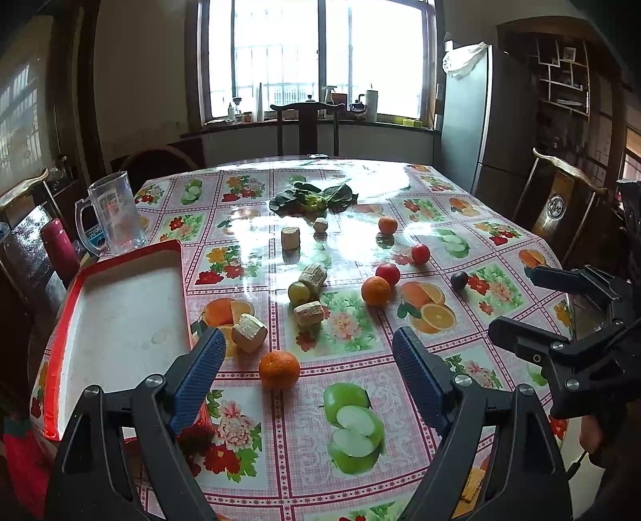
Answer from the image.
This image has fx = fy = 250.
Prompt: Which is the closer of the two, the round orange tangerine at column 279, row 369 or the surface at column 404, row 142?
Response: round orange tangerine at column 279, row 369

Prompt: Which is the closer of the two, the surface at column 176, row 253 or the red-rimmed white plastic tray at column 120, row 321?
Response: red-rimmed white plastic tray at column 120, row 321

Prompt: Which is the closer of the two, the surface at column 349, row 399 or the surface at column 220, row 114?
Response: surface at column 349, row 399

